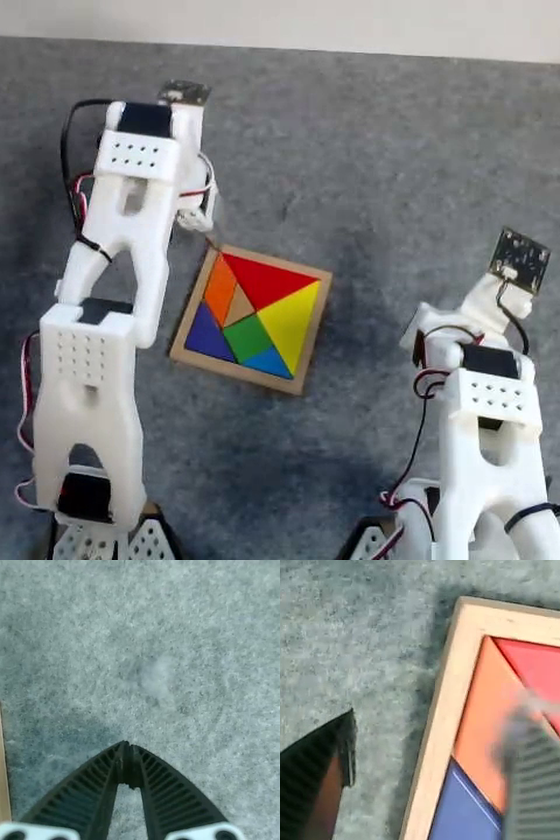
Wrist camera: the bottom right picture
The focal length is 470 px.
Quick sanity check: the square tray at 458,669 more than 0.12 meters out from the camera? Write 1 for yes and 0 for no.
1

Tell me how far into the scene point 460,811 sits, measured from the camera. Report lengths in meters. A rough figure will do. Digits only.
0.19

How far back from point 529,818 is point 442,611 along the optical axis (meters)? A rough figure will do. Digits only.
0.07

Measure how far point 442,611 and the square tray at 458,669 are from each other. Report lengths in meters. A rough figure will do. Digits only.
0.02

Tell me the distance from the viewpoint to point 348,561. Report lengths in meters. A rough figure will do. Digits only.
0.15

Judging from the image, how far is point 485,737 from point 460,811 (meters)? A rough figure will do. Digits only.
0.03

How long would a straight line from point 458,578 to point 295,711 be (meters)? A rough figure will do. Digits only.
0.08

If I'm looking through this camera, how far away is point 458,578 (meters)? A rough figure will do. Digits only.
0.16

